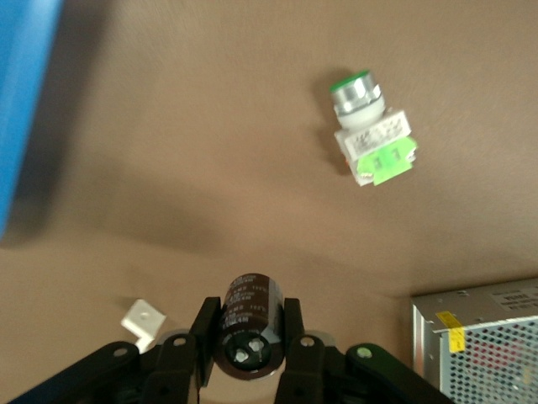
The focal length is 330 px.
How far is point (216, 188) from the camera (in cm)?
22.3
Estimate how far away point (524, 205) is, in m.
0.23
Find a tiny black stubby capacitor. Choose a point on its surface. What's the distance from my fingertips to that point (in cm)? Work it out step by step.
Where the fingertips would meet: at (251, 329), depth ≈ 16.4 cm
Tiny black stubby capacitor: at (249, 349), depth ≈ 13.1 cm
Ahead = object depth - fingertip depth = 13.1 - 16.4 = -3.3 cm
Right of the fingertips ≈ 0.1 cm
Down from the fingertips ≈ -0.4 cm
Straight-line distance = √(ahead² + right² + down²) = √((-3.3)² + 0.1² + (-0.4)²) = 3.3 cm
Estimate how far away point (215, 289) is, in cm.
25.0
